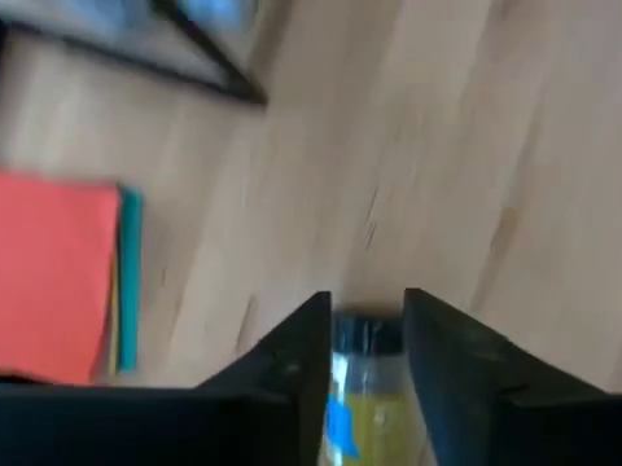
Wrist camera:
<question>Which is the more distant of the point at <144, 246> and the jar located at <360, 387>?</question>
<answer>point at <144, 246></answer>
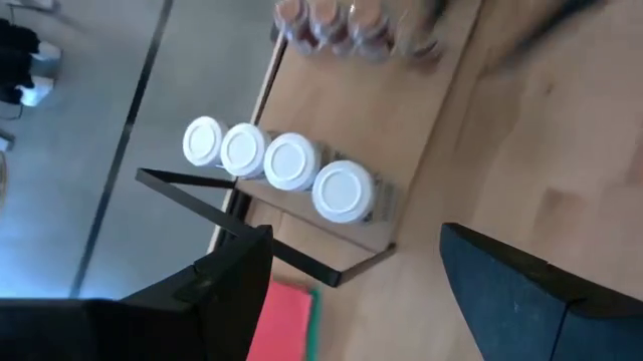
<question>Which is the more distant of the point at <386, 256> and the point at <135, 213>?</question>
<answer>point at <135, 213></answer>
